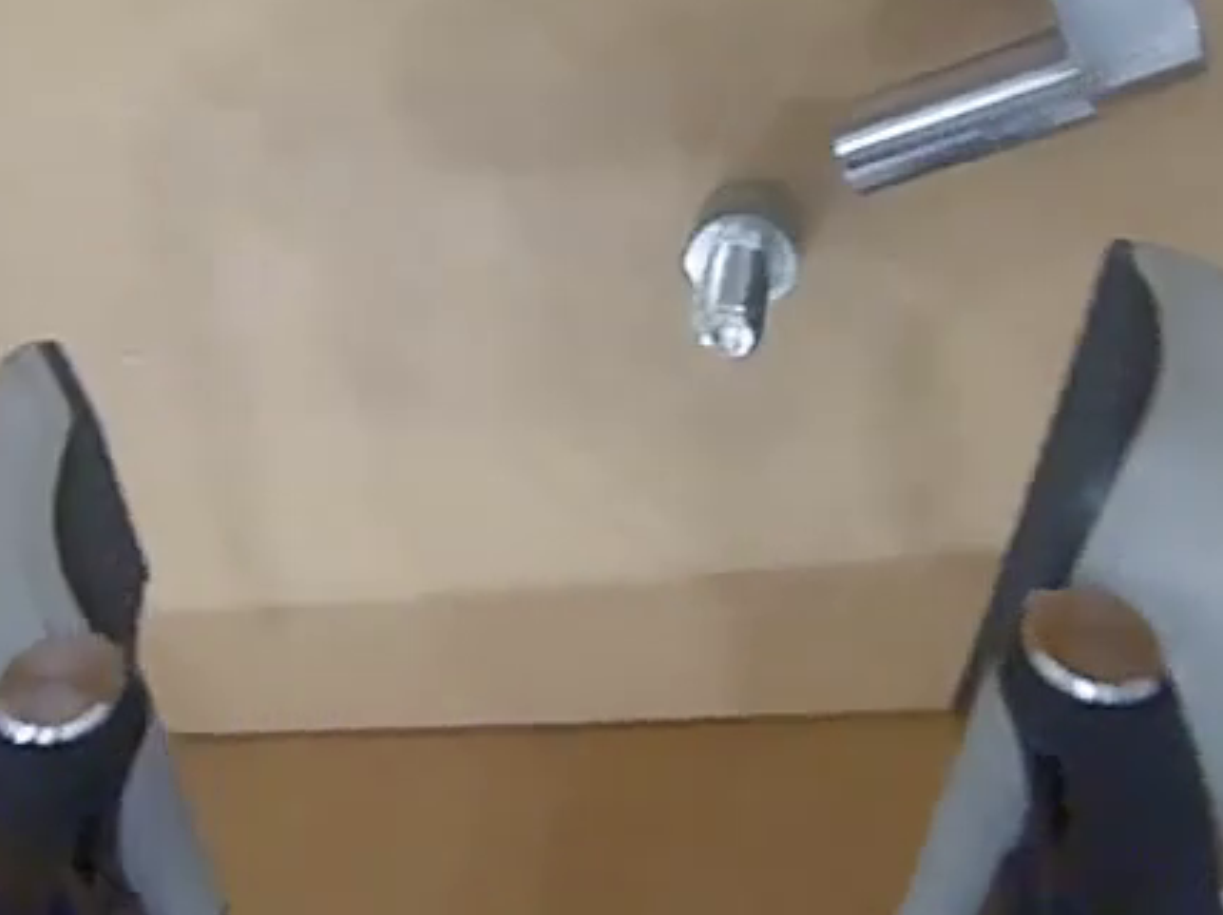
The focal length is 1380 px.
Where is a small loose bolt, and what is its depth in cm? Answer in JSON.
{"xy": [742, 266], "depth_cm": 14.9}
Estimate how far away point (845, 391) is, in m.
0.17
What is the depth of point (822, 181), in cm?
15.0
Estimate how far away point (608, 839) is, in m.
0.20
